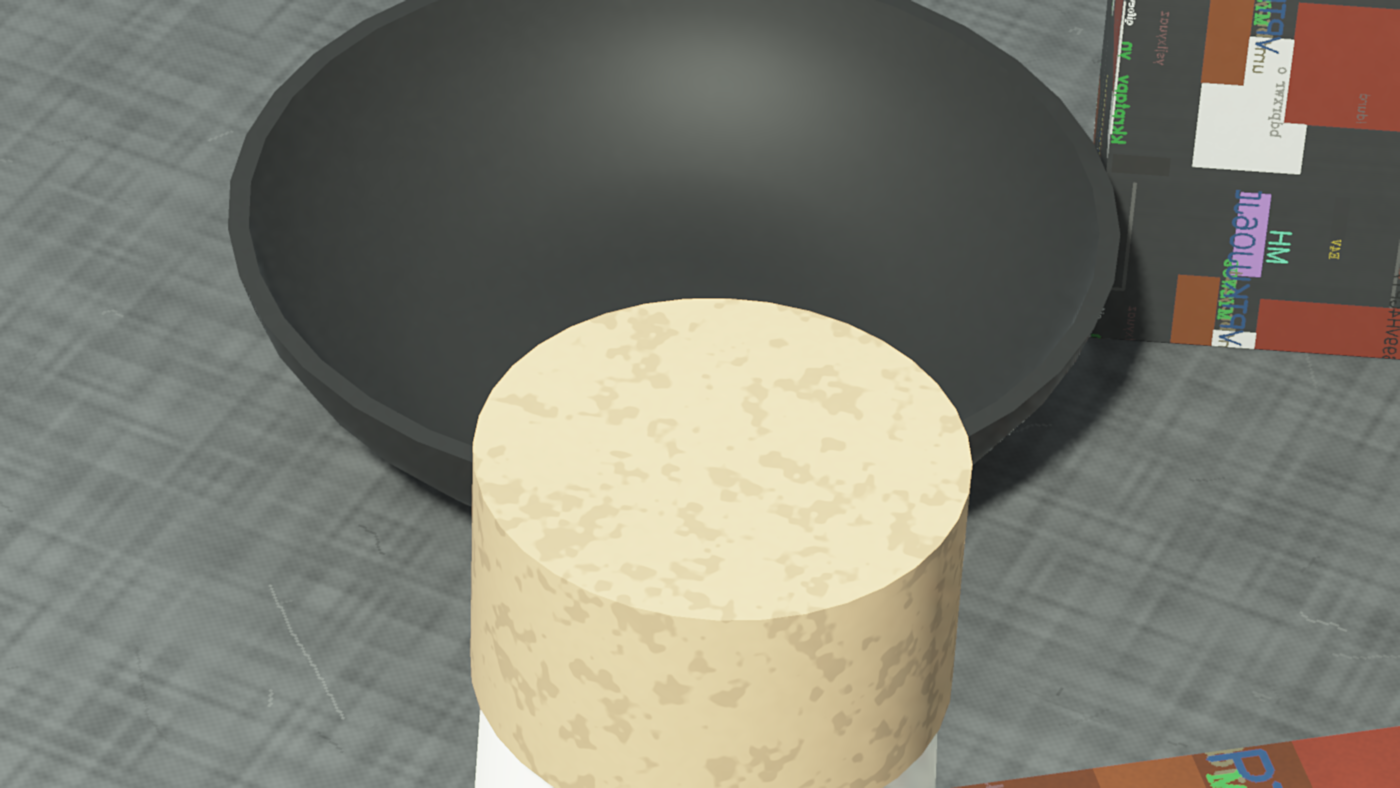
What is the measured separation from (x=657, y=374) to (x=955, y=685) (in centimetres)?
42.9

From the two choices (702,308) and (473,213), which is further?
(473,213)

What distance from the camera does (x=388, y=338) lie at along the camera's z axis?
2.626 ft

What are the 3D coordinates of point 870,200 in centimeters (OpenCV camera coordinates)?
(2.6, -2.9, 82.6)

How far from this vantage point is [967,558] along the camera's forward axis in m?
0.778

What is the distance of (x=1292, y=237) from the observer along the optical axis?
0.803m

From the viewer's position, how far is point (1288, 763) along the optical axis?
2.392 feet

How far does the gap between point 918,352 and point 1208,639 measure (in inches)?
2.70

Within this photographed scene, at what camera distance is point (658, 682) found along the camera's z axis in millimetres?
319

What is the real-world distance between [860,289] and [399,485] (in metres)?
0.080

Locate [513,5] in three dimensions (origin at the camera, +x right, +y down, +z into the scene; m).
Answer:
(-0.028, -0.059, 0.830)

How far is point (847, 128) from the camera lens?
831 millimetres

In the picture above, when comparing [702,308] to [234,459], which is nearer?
[702,308]

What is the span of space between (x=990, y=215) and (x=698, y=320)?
1.573 ft

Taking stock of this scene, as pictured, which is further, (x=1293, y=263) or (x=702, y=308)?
(x=1293, y=263)

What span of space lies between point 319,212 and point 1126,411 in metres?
0.123

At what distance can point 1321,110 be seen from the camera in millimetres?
788

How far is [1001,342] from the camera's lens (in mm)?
796

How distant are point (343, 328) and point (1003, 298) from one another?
0.320 ft

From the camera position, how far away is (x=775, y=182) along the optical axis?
832 mm

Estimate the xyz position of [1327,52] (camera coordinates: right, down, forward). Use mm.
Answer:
(90, -49, 781)
